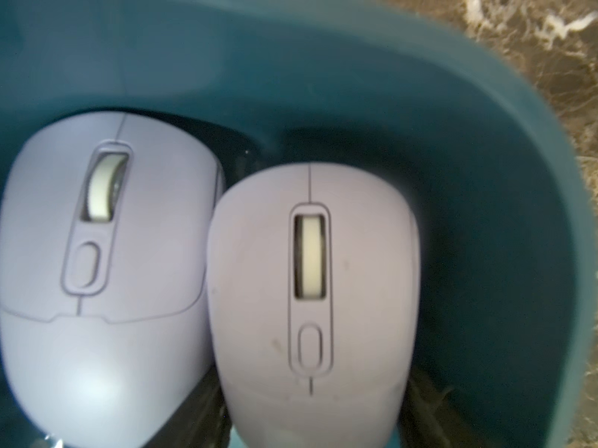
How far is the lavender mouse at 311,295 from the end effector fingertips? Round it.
Around 0.05 m.
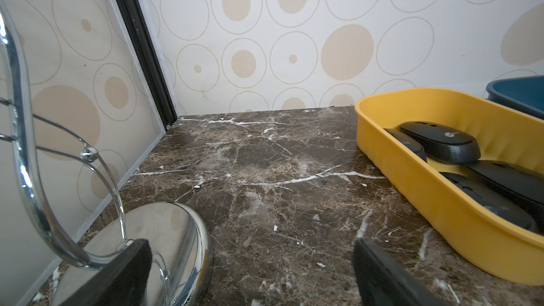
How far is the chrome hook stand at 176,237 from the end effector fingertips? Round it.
Around 0.16 m.
